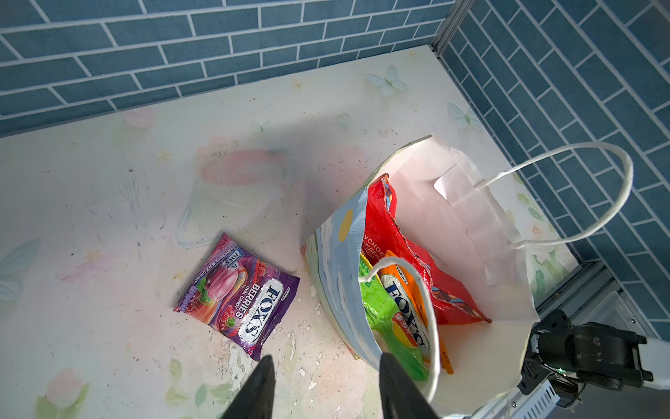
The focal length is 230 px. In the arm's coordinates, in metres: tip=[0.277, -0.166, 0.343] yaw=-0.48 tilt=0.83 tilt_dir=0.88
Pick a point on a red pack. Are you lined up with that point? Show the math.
Red pack: at (457, 310)
Going straight down, the gripper lands at: (279, 331)
Offset right in the image ≈ 0.185 m
Offset up in the image ≈ 0.024 m
Image right, in the arm's axes = (cos(yaw), sin(yaw)) = (cos(-0.48), sin(-0.48)) = (0.887, -0.462)
Image up, in the arm's axes = (-sin(yaw), cos(yaw)) = (0.462, 0.887)
Move = offset right · image right + offset up · image up = 0.185 · (0.887, -0.462) + 0.024 · (0.462, 0.887) = (0.175, -0.064) m
Goal = tip + move = (0.277, -0.166) + (0.175, -0.064) = (0.452, -0.230) m
Distance to move = √(0.175² + (-0.064)²) = 0.186 m
Lined up (within 0.02 m)? 0.186 ≥ 0.02, so no
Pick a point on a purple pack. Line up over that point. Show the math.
Purple pack: at (238, 297)
Going straight down, the gripper lands at: (279, 331)
Offset right in the image ≈ -0.069 m
Offset up in the image ≈ 0.049 m
Image right, in the arm's axes = (cos(yaw), sin(yaw)) = (cos(-0.48), sin(-0.48)) = (0.887, -0.462)
Image up, in the arm's axes = (-sin(yaw), cos(yaw)) = (0.462, 0.887)
Move = offset right · image right + offset up · image up = -0.069 · (0.887, -0.462) + 0.049 · (0.462, 0.887) = (-0.039, 0.075) m
Goal = tip + move = (0.277, -0.166) + (-0.039, 0.075) = (0.238, -0.091) m
Distance to move = √((-0.039)² + 0.075²) = 0.085 m
Already lined up (within 0.02 m)? 0.085 ≥ 0.02, so no
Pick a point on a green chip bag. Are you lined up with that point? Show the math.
Green chip bag: at (387, 323)
Going straight down, the gripper lands at: (279, 331)
Offset right in the image ≈ 0.111 m
Offset up in the image ≈ 0.012 m
Image right, in the arm's axes = (cos(yaw), sin(yaw)) = (cos(-0.48), sin(-0.48)) = (0.887, -0.462)
Image up, in the arm's axes = (-sin(yaw), cos(yaw)) = (0.462, 0.887)
Move = offset right · image right + offset up · image up = 0.111 · (0.887, -0.462) + 0.012 · (0.462, 0.887) = (0.104, -0.041) m
Goal = tip + move = (0.277, -0.166) + (0.104, -0.041) = (0.381, -0.207) m
Distance to move = √(0.104² + (-0.041)²) = 0.112 m
Lined up (within 0.02 m)? 0.112 ≥ 0.02, so no
